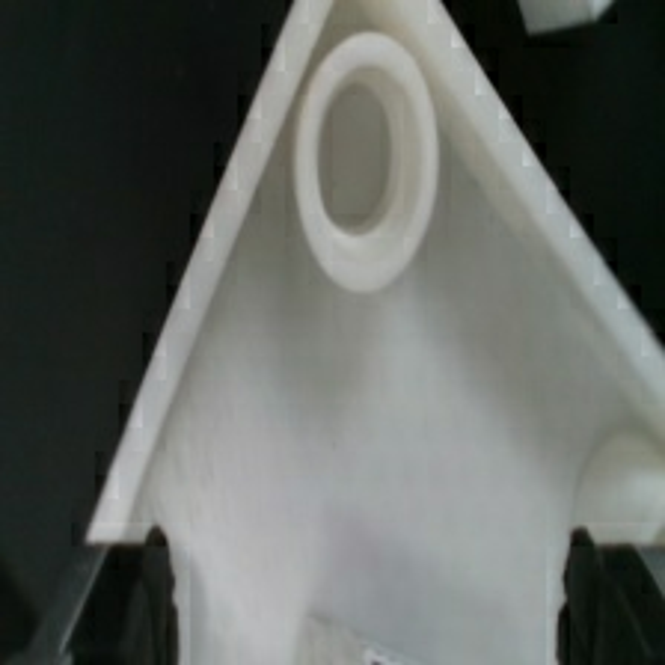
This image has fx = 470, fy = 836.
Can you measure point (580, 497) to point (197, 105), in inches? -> About 5.3 in.
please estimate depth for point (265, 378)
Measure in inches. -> About 5.3 in.
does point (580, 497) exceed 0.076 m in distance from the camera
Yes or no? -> Yes.
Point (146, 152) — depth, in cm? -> About 12.5 cm.
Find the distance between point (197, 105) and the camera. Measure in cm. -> About 12.5 cm.
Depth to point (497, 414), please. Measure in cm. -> About 14.4 cm.
